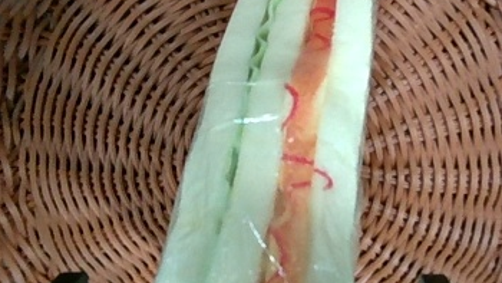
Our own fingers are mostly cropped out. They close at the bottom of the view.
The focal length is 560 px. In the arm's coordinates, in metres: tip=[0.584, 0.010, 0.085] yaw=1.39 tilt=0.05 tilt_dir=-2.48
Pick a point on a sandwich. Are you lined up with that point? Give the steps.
Sandwich: at (274, 211)
Going straight down, the gripper lands at: (258, 282)
Error right in the picture: about 0.007 m
Error up in the picture: about 0.026 m
Picture right, in the arm's axes = (cos(yaw), sin(yaw)) = (cos(1.39), sin(1.39)) = (0.180, 0.984)
Picture up, in the arm's axes = (-sin(yaw), cos(yaw)) = (-0.984, 0.180)
Move = error right * picture right + error up * picture up = 0.007 * (0.180, 0.984) + 0.026 * (-0.984, 0.180) = (-0.024, 0.012) m
Target = tip + move = (0.584, 0.010) + (-0.024, 0.012) = (0.560, 0.022) m
Length of the move = sqrt((-0.024)^2 + 0.012^2) = 0.027 m
Lined up (within 0.02 m)? 0.027 >= 0.02, so no
